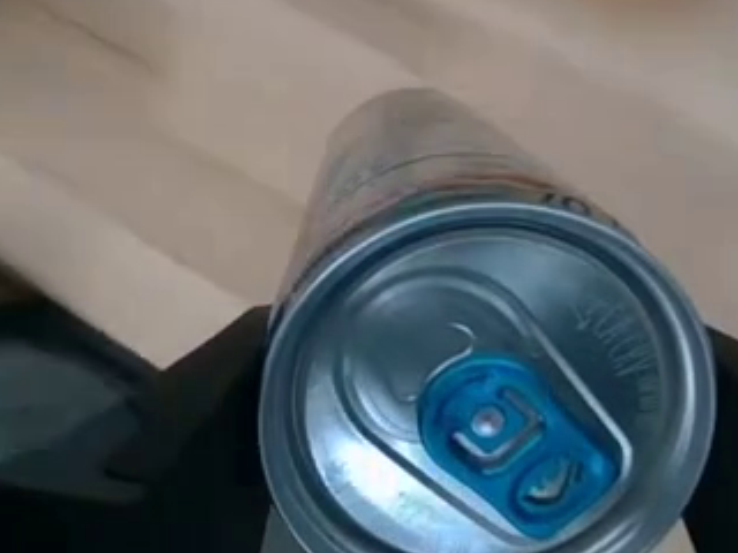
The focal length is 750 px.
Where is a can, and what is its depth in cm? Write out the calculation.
Pixel: (487, 395)
Opposite edges: (278, 304), (707, 447)
Span in the image = √((707 − 278)² + (447 − 304)²) = 452 px
Real span ≈ 5.1 cm
Distance from the camera = focal length × real span / span in the image = 750 × 5.1 / 452 = 8.5 cm
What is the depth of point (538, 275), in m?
0.082
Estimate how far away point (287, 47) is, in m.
0.295
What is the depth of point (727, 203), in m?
0.257
